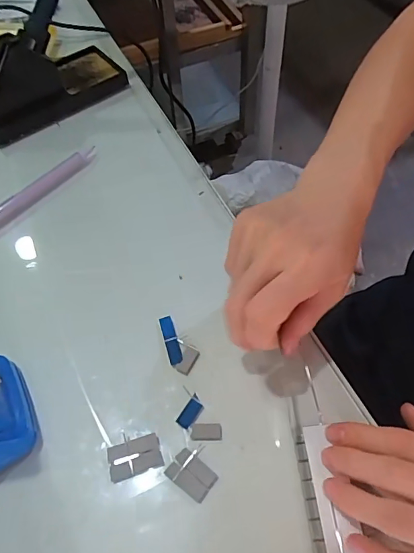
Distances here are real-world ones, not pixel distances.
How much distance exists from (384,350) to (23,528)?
326mm

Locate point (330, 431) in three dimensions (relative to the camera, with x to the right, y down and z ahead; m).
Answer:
(0.078, 0.097, 0.275)

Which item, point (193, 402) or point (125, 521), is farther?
point (193, 402)

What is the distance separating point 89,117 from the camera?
0.47m

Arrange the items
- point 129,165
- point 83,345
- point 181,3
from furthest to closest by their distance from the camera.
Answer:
point 181,3 → point 129,165 → point 83,345

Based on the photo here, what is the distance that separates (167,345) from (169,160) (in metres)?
0.20

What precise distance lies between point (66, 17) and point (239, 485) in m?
0.62

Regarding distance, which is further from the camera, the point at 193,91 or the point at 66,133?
the point at 193,91

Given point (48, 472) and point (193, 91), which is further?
point (193, 91)

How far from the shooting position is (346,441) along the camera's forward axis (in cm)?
26.3

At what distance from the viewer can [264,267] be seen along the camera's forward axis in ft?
0.86

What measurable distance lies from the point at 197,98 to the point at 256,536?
1.33 metres

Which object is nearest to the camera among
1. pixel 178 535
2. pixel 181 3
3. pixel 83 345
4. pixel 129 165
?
pixel 178 535

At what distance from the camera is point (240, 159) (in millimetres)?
1635

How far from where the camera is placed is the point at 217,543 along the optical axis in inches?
9.84

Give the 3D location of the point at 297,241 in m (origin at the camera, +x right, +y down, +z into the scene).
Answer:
(0.053, -0.021, 0.261)

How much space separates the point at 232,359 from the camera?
310 millimetres

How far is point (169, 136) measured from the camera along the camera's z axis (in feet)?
1.45

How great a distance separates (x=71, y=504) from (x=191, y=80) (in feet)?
4.14

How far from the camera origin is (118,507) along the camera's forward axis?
0.853 ft

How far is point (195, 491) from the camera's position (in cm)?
26.5

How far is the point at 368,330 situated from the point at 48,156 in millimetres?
369

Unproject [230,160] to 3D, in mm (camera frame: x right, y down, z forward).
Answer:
(86, -427, 1626)
